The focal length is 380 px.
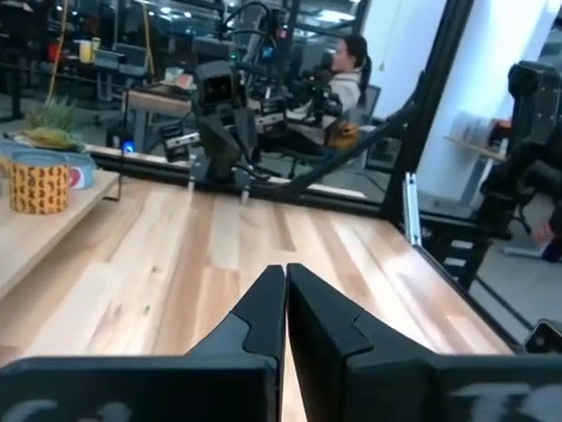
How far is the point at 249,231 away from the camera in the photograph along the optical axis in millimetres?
611

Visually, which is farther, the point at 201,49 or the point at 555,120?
the point at 555,120

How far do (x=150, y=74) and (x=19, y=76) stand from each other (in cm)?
119.0

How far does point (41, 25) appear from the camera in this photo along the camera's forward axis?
310.5 centimetres

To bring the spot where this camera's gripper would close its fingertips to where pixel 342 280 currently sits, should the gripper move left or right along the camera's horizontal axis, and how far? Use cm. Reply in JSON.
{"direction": "right", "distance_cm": 8.2}

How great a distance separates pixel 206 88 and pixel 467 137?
387.2 cm

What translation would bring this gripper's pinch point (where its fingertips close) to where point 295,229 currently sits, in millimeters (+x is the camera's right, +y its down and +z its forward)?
(23, 12, 555)

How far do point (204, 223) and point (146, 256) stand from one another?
144mm

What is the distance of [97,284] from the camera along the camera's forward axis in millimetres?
392

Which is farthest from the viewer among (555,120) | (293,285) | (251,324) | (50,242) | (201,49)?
(555,120)

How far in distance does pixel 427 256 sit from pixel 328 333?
2.168 feet

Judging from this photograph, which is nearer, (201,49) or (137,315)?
(137,315)

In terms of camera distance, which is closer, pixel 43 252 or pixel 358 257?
pixel 43 252

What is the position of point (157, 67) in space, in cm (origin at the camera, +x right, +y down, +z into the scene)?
(-115.1, -133.3, 344.4)

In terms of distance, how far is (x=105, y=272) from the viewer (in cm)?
41.5

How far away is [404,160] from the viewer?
0.804 m

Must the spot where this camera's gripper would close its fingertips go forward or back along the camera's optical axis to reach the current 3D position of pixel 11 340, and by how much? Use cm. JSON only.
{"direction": "forward", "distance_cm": 18.6}

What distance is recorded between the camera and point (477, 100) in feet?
12.701

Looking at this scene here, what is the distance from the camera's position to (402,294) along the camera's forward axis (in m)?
0.531

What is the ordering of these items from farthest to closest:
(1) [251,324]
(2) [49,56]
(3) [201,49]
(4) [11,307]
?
(2) [49,56] > (3) [201,49] > (4) [11,307] > (1) [251,324]

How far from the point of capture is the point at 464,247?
0.850 m

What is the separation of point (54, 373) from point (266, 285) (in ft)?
0.193

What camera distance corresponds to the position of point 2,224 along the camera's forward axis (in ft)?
1.210

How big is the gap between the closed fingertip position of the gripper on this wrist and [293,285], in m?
0.019

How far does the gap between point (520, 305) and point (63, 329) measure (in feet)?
8.649

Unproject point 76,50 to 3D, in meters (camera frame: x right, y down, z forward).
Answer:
(-1.790, -1.402, 3.176)

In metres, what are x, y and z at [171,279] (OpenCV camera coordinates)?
(-0.129, 0.080, 0.435)
